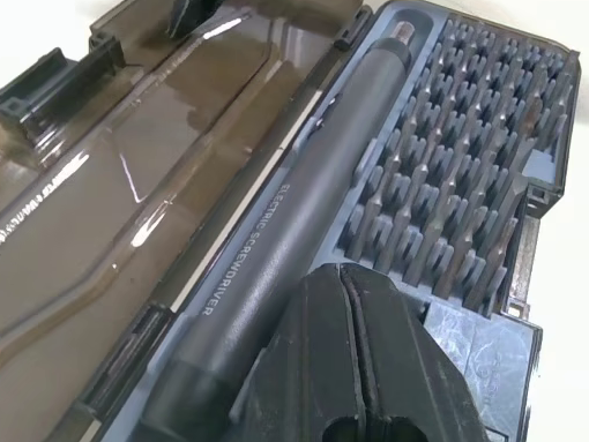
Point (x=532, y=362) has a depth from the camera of 98 millimetres.
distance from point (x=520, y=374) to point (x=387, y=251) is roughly 46 millimetres
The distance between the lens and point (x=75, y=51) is 170 millimetres.
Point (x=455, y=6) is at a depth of 202 millimetres.
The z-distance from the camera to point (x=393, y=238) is 129 millimetres.
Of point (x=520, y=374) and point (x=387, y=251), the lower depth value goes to point (x=520, y=374).
